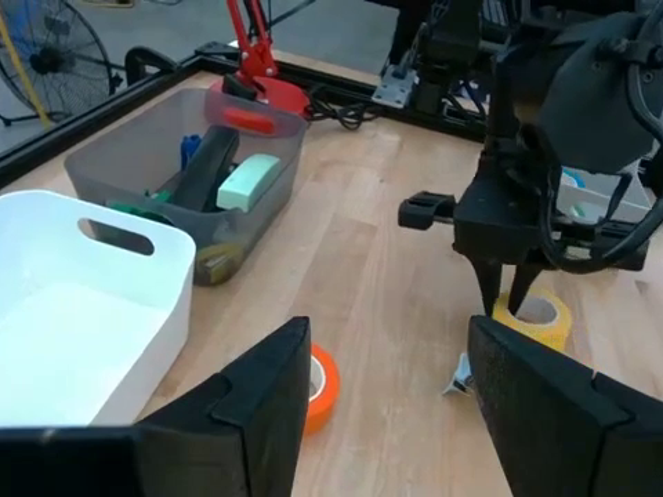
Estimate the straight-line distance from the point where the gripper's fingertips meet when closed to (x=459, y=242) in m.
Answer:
0.202

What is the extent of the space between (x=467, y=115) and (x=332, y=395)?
0.545 meters

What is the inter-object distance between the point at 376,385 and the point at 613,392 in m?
0.270

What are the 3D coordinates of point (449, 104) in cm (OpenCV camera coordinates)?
(18.5, -22.6, 69.4)

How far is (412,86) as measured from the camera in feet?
2.335

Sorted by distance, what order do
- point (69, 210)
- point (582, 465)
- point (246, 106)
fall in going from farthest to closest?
point (246, 106) > point (69, 210) > point (582, 465)

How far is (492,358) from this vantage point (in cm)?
9.0

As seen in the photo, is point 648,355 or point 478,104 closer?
point 648,355

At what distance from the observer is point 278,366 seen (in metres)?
0.078

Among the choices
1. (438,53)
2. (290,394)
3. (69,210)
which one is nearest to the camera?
(290,394)

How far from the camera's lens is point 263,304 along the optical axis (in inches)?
14.51

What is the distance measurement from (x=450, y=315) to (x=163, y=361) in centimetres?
23.5

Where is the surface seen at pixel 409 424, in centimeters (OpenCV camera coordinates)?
(5.4, 12.1, 30.3)

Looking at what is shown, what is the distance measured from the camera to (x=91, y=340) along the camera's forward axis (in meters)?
0.316

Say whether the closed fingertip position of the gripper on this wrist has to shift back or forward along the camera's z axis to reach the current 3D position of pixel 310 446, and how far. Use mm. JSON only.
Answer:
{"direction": "forward", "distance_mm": 174}

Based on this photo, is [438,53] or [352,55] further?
[352,55]

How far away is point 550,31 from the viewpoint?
0.255 meters

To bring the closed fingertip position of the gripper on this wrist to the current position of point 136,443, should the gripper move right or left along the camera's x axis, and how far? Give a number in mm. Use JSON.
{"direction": "left", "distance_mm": 29}

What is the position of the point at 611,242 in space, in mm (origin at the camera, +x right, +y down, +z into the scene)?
(188, -4, 292)

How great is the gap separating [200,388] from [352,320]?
30.2 centimetres

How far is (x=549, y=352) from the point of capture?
81 millimetres

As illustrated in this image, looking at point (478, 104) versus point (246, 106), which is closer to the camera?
point (246, 106)

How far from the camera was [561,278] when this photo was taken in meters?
0.451

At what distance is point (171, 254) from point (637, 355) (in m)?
0.396

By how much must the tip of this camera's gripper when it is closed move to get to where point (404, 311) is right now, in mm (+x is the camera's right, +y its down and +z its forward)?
(49, 34, 275)

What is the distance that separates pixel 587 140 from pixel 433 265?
0.224m

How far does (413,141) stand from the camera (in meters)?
0.643
